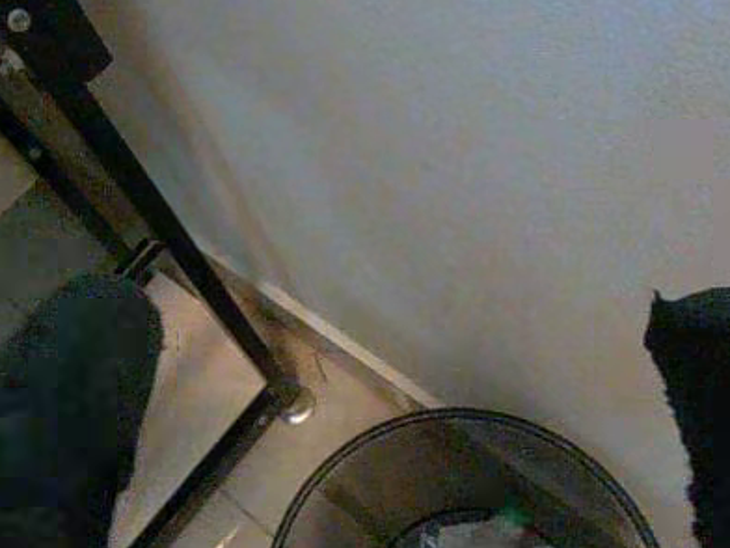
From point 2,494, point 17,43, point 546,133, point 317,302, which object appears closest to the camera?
point 2,494

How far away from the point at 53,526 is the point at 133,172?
1.494ft

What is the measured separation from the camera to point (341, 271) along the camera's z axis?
1.890ft

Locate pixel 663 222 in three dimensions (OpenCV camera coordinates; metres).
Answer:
(0.110, -0.019, 0.279)

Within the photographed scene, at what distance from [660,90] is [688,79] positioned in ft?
0.038

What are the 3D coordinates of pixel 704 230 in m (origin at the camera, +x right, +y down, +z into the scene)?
(0.119, -0.015, 0.267)

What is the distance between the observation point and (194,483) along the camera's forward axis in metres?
0.798

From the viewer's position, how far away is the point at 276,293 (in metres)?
0.781

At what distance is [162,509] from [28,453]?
2.570ft

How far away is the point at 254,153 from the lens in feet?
1.678

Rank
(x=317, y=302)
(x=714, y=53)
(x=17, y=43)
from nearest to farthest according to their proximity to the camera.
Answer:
1. (x=714, y=53)
2. (x=17, y=43)
3. (x=317, y=302)

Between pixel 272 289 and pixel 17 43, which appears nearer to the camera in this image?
pixel 17 43

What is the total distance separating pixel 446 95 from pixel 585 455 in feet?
0.972

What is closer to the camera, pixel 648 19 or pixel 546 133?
pixel 648 19

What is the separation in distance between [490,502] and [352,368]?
0.662 ft

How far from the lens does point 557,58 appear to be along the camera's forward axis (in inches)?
9.81

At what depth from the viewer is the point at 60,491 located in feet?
0.219

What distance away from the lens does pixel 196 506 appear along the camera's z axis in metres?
0.832

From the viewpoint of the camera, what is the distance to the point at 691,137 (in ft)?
0.779

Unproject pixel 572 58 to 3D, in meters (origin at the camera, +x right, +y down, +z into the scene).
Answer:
(0.067, -0.070, 0.245)

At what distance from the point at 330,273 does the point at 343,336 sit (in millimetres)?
161

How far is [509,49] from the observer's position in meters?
0.262

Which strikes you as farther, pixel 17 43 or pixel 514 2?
pixel 17 43
